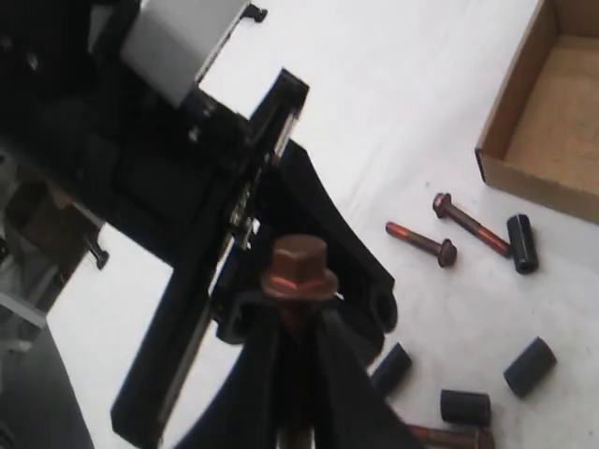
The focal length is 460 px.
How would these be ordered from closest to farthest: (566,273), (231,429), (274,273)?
(231,429) → (274,273) → (566,273)

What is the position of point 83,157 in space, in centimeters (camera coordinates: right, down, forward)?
(-7.7, -1.7, 16.2)

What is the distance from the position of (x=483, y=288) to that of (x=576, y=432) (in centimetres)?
9.0

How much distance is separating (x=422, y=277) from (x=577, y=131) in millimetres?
137

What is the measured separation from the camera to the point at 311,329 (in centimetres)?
10.6

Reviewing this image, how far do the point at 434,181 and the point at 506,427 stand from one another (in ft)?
0.548

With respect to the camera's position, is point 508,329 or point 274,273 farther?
point 508,329

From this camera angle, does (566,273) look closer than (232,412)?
No

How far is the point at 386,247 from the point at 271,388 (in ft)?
0.904

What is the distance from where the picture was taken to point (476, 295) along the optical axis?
300 mm

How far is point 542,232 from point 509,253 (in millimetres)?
23

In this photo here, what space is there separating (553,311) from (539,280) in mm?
19

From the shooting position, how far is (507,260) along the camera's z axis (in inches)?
11.61

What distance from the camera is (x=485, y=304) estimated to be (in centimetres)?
29.4

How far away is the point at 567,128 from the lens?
0.992 feet

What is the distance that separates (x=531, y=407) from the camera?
10.26 inches

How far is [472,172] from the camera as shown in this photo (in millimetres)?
332

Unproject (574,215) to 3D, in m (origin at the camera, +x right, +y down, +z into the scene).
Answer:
(0.161, 0.006, 0.278)

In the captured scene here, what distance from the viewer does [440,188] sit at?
342 mm

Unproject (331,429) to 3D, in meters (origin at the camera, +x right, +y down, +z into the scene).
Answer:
(0.005, 0.037, 0.076)

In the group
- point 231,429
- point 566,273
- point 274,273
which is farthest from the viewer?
point 566,273

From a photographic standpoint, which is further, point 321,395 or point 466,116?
point 466,116

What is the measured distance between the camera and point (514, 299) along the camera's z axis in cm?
28.4
